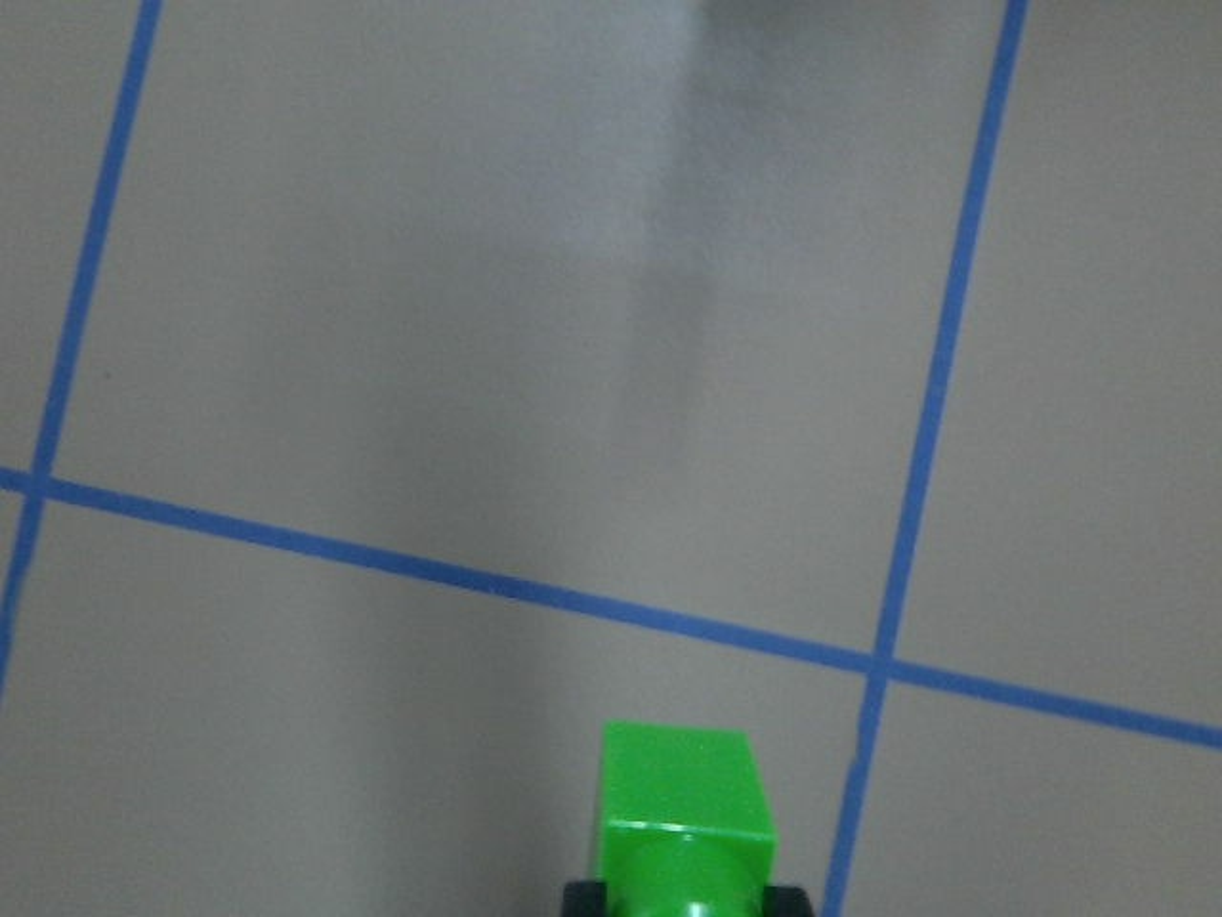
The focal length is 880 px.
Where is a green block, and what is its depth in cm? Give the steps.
Location: (684, 822)
Edge pixels: (601, 818), (774, 828)
Size in pixels = sqrt((774 - 601)**2 + (828 - 818)**2) = 173 px
Physical size ~ 3.0 cm
Distance from the camera = focal length * physical size / size in pixels = 880 * 3.0 / 173 = 15.3 cm
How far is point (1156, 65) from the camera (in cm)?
42.2
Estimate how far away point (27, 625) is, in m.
0.408
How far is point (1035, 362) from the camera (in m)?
0.418
